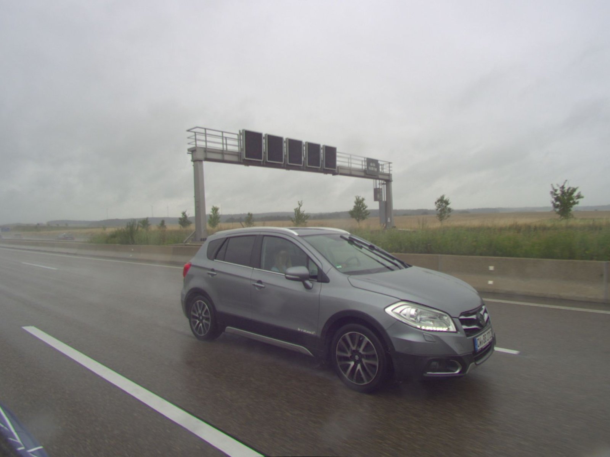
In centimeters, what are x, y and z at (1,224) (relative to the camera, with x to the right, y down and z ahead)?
(-290, -3, 364)

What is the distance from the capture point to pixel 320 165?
25948 millimetres

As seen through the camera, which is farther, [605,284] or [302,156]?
[302,156]

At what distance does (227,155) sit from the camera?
813 inches

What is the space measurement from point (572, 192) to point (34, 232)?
34398mm

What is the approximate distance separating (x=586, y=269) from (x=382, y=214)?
26.0 metres

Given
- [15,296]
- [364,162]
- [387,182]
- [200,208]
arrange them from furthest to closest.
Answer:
[387,182], [364,162], [200,208], [15,296]

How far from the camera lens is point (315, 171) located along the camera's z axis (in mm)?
25642

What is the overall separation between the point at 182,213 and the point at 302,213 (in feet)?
99.0

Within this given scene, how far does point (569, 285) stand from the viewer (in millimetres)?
8200

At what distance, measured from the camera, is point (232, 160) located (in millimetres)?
20826

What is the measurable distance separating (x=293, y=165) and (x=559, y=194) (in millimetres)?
21311

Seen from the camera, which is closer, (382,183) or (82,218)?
(82,218)

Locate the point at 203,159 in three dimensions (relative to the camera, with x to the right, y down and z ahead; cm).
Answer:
(-520, -340, 1937)

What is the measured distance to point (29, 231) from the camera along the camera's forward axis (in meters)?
3.85

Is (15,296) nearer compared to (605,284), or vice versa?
(605,284)

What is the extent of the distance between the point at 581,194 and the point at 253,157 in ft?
85.4

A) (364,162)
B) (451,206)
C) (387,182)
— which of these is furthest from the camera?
(451,206)

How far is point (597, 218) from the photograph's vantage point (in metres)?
25.8

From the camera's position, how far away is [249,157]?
2151 cm

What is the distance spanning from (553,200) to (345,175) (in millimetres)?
17230

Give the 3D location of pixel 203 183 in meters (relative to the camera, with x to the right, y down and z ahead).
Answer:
(-5.18, -2.24, 19.41)

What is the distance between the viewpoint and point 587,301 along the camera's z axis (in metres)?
7.96
